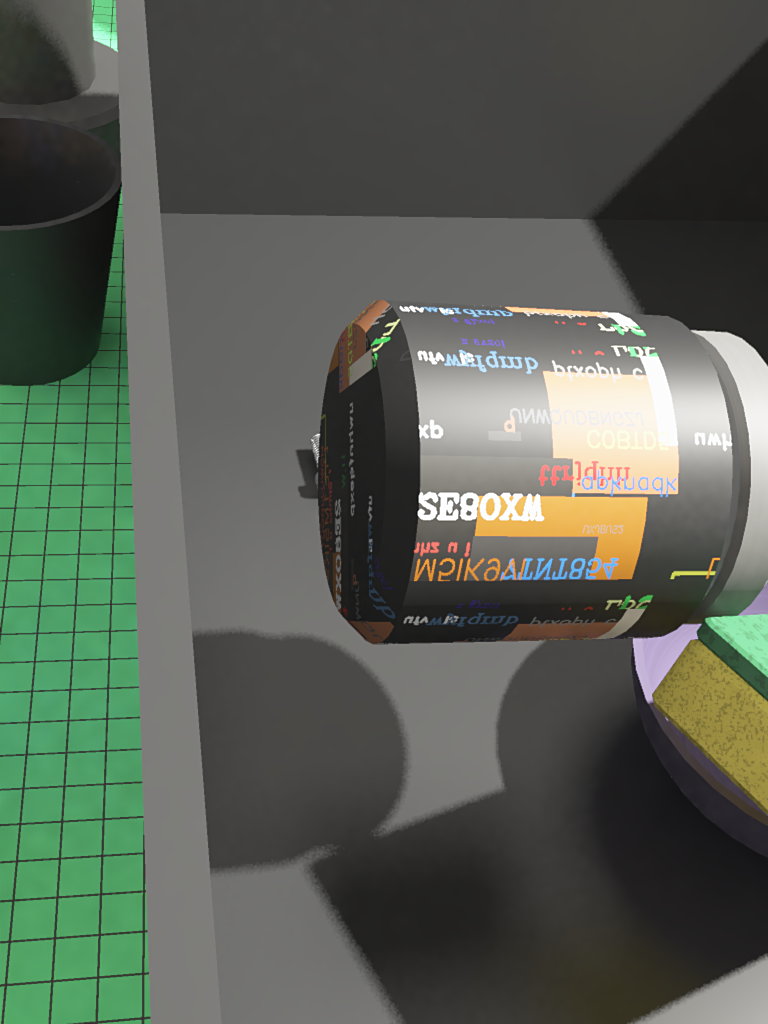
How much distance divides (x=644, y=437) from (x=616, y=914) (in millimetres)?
166

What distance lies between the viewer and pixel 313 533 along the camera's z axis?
450 mm

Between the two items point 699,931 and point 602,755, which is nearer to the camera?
point 699,931

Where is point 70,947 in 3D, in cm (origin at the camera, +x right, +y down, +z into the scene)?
(-8.9, 12.3, 32.9)

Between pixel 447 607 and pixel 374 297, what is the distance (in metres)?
0.33

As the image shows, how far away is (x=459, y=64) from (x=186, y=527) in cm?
28.0

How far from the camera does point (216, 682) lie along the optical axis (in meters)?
0.40

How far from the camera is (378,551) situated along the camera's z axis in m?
0.26

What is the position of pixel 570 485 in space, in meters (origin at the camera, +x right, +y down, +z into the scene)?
(0.041, -0.006, 0.257)

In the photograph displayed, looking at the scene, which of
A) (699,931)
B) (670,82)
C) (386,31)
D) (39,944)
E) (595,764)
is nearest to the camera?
(39,944)

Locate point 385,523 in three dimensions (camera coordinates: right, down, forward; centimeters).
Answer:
(0.0, 0.3, 25.4)

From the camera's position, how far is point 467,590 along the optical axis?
10.28 inches

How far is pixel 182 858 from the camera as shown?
116 millimetres

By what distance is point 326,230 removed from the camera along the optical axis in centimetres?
60.5

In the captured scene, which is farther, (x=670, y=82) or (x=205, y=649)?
(x=670, y=82)

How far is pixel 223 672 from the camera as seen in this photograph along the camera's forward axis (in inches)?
15.69

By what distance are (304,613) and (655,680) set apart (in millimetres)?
126

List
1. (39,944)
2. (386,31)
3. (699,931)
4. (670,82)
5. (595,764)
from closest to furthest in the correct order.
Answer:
(39,944) < (699,931) < (595,764) < (386,31) < (670,82)

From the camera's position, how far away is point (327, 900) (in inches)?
13.57

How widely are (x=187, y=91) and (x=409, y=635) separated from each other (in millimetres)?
376

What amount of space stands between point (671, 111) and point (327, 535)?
40.2 centimetres

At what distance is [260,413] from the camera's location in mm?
496
